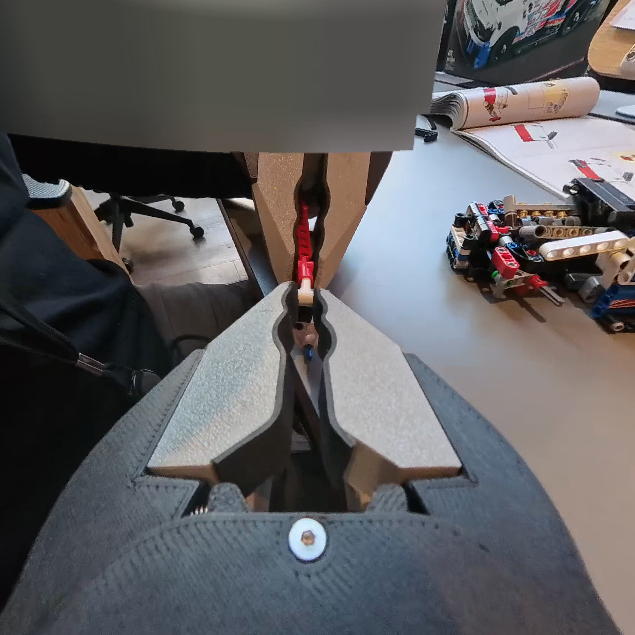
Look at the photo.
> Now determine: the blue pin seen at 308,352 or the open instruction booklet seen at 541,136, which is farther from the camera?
open instruction booklet
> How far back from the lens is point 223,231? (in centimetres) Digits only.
165.9
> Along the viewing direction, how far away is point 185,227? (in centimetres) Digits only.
171.2
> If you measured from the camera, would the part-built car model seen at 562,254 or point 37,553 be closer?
point 37,553
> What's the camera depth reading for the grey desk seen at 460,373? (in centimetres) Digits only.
17.1
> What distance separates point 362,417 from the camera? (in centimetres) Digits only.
7.5
